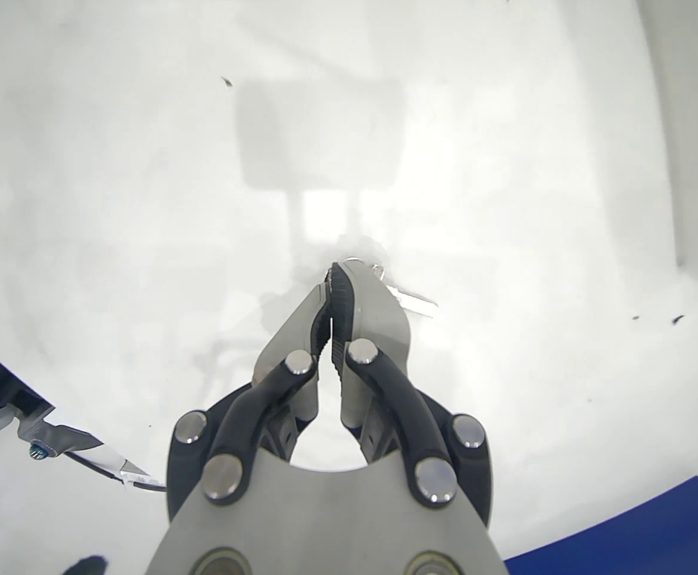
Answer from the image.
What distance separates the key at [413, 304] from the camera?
About 6.1 inches.
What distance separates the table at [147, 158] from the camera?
About 4.7 inches.
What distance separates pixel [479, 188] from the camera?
About 5.1 inches.
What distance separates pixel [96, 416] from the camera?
About 7.3 inches.
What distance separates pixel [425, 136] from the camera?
About 4.7 inches.
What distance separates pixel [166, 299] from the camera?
About 5.9 inches.
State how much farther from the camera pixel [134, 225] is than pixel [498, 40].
It's 1.0 inches farther away.
